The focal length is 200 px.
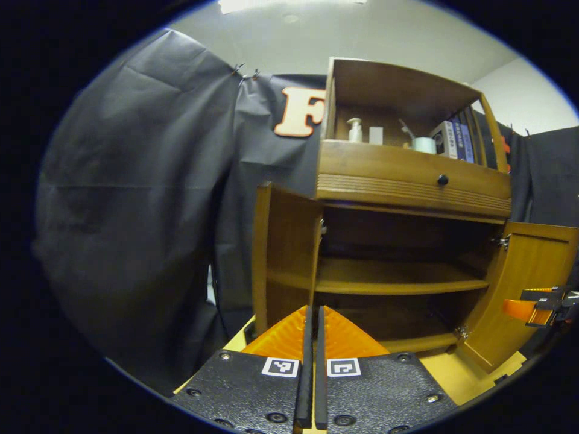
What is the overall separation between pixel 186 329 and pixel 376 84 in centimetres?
136.5

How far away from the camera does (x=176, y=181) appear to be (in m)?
0.580

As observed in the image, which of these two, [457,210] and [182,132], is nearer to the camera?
[457,210]

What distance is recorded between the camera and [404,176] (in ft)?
1.132

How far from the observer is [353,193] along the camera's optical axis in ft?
1.249

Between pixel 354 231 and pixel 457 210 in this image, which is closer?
pixel 457 210

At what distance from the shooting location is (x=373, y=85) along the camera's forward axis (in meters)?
0.529

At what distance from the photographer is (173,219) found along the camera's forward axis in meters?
0.584

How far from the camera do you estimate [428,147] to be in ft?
1.528

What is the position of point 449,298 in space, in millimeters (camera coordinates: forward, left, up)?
(486, -593, -363)

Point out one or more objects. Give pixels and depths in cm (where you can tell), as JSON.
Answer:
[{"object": "black knob", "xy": [442, 179], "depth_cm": 30.8}, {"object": "cup", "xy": [424, 144], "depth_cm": 47.2}, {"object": "wooden shoe cabinet", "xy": [409, 186], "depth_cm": 34.2}, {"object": "pump bottle", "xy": [355, 129]}]

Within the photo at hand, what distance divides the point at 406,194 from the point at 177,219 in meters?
0.695

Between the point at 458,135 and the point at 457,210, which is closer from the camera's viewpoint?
the point at 457,210

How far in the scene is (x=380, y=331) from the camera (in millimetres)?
499

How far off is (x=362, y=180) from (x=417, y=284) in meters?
0.339

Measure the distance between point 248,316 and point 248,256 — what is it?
369mm

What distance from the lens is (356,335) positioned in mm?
87

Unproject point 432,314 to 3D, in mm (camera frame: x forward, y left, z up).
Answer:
(528, -558, -458)
